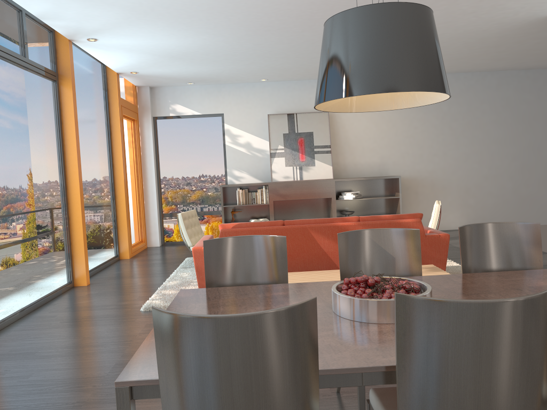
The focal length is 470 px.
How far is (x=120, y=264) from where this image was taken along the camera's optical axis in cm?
759

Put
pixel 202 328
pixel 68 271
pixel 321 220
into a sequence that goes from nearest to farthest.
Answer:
pixel 202 328 < pixel 321 220 < pixel 68 271

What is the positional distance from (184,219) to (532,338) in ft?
19.4

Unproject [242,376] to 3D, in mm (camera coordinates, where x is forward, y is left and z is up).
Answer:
(1257, 82, -465)

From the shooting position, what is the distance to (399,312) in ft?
4.46

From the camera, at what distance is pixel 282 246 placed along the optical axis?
8.90 feet

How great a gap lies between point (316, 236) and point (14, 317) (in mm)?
3086

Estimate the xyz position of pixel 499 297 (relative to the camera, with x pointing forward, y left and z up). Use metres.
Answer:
(2.16, -1.03, -0.44)

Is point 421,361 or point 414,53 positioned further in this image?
point 414,53

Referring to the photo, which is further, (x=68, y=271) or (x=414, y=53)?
(x=68, y=271)

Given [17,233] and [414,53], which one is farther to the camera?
[17,233]

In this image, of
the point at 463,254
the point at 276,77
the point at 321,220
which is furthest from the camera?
the point at 276,77

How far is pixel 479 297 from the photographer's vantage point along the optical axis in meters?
2.17

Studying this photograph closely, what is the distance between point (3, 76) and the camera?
4.76 meters

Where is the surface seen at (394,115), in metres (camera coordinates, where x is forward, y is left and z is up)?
(9.49, -2.42, 1.72)

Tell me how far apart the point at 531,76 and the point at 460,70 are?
5.13ft

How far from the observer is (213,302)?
2.31 metres

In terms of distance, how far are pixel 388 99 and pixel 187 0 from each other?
3.35 meters

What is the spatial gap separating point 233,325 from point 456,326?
0.60 meters

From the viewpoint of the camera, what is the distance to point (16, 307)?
477cm

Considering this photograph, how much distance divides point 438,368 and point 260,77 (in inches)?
319

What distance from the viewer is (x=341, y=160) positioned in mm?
9518

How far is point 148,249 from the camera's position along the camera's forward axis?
30.0 ft
